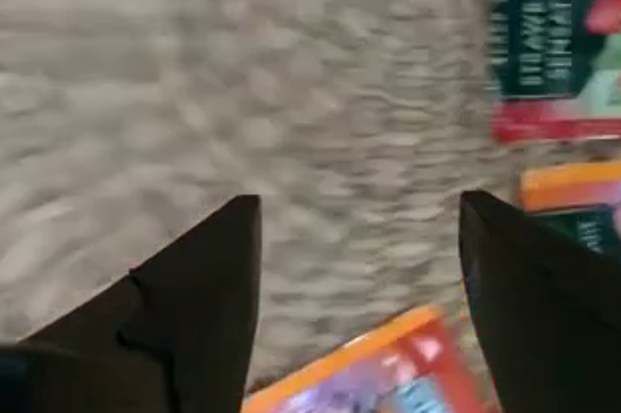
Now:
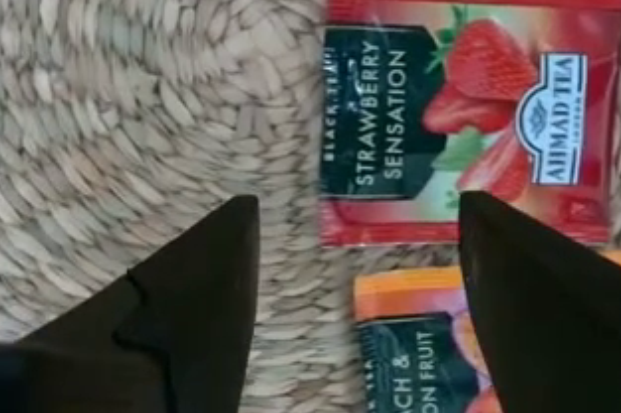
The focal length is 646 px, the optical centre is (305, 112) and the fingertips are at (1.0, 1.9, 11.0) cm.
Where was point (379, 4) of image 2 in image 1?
out of view
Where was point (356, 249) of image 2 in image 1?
[520, 147]
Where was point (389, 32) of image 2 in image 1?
out of view
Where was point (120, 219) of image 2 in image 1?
[305, 127]
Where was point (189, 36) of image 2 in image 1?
out of view
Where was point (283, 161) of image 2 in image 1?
[452, 69]
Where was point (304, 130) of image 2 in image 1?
[472, 38]
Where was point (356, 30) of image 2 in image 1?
out of view
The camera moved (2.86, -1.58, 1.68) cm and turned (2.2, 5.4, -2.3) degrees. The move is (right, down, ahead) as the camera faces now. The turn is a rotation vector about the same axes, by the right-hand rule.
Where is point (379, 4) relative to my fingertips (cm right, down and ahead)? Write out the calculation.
In image 1: out of view, so can't triangulate
Depth ~ 15.6 cm
Right of the camera = (x - centre x) * depth / focal length = (379 - 305) * 15.6 / 646 = 1.8 cm
Down from the camera = (y - centre y) * depth / focal length = (4 - 112) * 15.6 / 646 = -2.6 cm
From the fingertips = (right, down, depth) - fingertips = (1.8, -2.6, 15.6) - (1.0, 1.9, 11.0) = (0.8, -4.5, 4.6) cm
Between the fingers? no
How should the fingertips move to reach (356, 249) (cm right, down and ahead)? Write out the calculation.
In image 1: (520, 147)
Lens distortion: small
Without the rotation = (520, 147) rotated by (-2.2, -5.4, 2.3) degrees = (453, 178)
Parallax in x = 453 - 356 = 97 px
Pixels from centre = 453 - 305 = 148 px
Depth = (focal length * move right - pixels from centre * move ahead) / parallax = (646 * 2.86 - 148 * 1.68) / 97 = (1847.56 - 248.64) / 97 = 1598.92 / 97 = 16.5 cm
Right of the camera = (x - centre x) * depth / focal length = (356 - 305) * 16.5 / 646 = 1.3 cm
Down from the camera = (y - centre y) * depth / focal length = (249 - 112) * 16.5 / 646 = 3.5 cm
From the fingertips = (right, down, depth) - fingertips = (1.3, 3.5, 16.5) - (1.0, 1.9, 11.0) = (0.3, 1.6, 5.5) cm
Between the fingers? no
